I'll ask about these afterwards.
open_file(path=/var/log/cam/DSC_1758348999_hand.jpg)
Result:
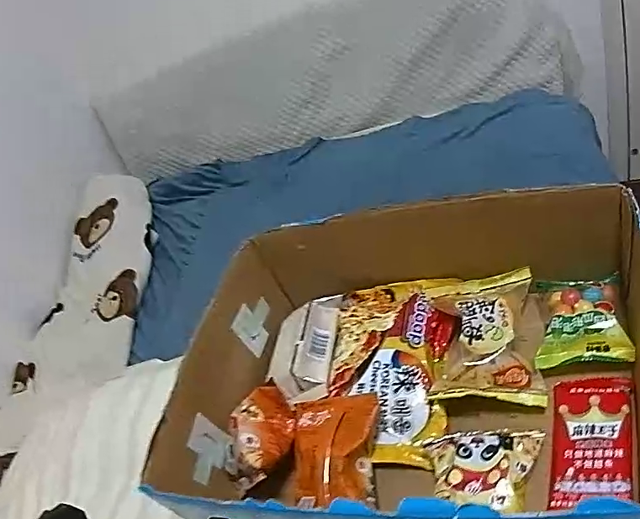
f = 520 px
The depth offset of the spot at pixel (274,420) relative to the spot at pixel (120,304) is -65.5 centimeters.
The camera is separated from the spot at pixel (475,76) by 113.8 centimeters.
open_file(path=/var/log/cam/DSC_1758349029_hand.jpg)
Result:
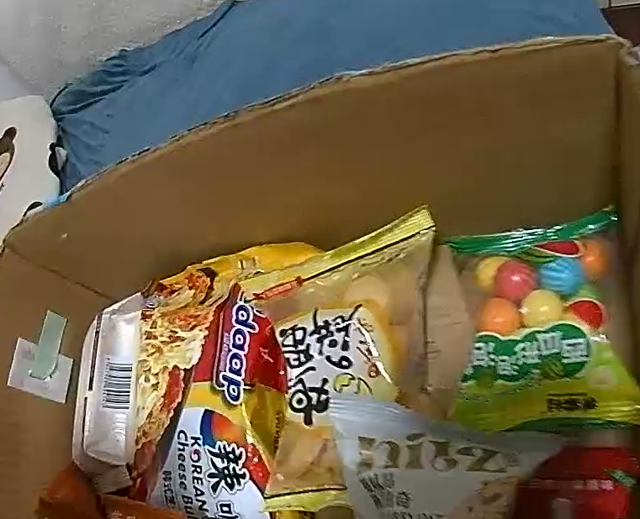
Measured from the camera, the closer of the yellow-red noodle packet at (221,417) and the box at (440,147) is the box.
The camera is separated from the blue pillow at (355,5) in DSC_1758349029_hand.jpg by 73.5 centimeters.
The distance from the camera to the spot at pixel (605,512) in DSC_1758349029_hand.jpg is 14.3 centimeters.
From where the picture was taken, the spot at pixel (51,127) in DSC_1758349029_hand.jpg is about 102.9 centimeters away.
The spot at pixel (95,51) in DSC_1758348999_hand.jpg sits 128.3 centimeters from the camera.
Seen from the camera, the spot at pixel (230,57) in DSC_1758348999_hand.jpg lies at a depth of 126.5 centimeters.
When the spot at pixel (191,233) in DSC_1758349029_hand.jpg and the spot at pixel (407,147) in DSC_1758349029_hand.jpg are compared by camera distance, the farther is the spot at pixel (191,233) in DSC_1758349029_hand.jpg.
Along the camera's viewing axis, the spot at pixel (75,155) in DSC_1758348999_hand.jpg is 131.3 centimeters out.
